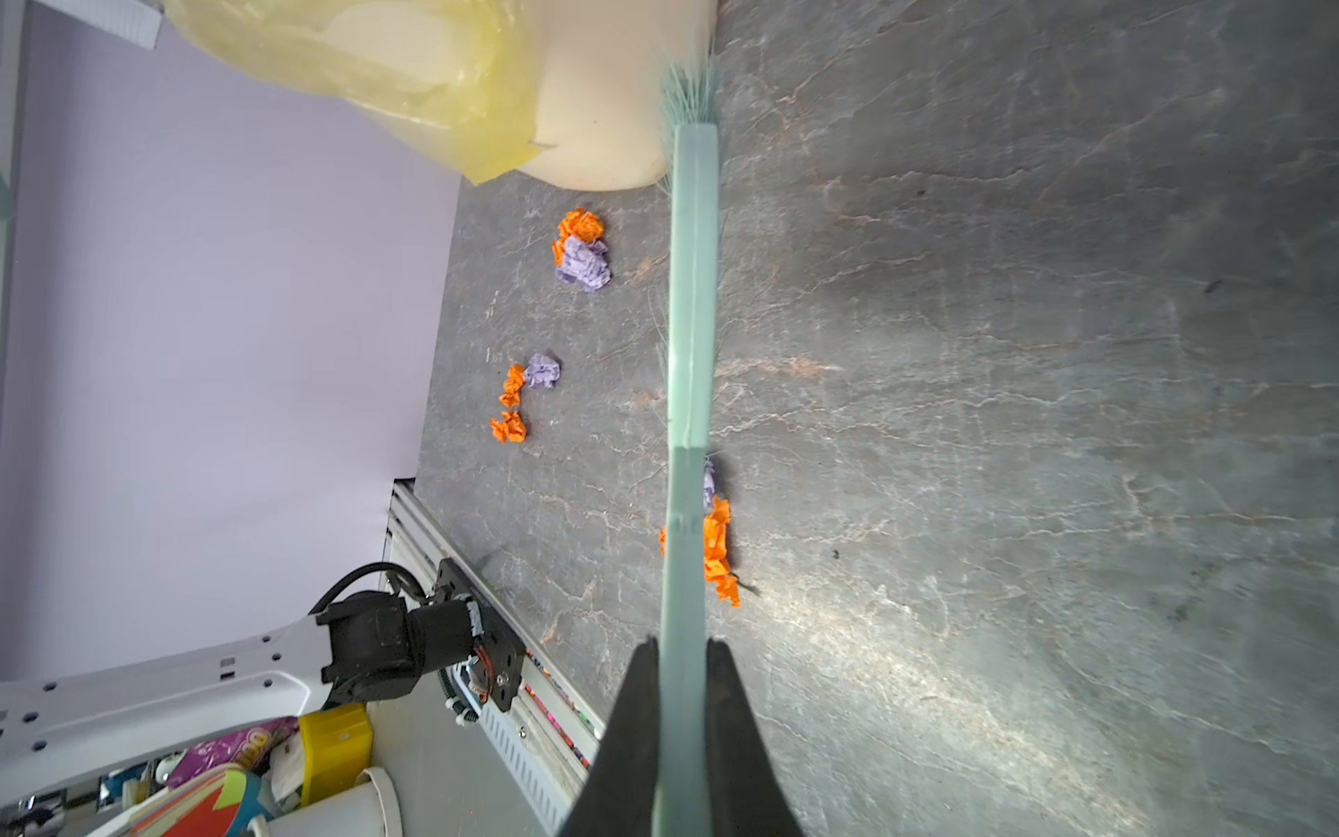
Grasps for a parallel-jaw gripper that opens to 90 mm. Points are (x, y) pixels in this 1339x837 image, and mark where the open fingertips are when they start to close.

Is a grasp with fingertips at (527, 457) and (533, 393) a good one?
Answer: No

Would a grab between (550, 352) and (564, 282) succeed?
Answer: No

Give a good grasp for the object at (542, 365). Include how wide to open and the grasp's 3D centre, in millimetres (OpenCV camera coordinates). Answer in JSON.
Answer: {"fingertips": [[538, 404], [550, 340]], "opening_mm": 61, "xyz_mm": [-132, -29, 467]}

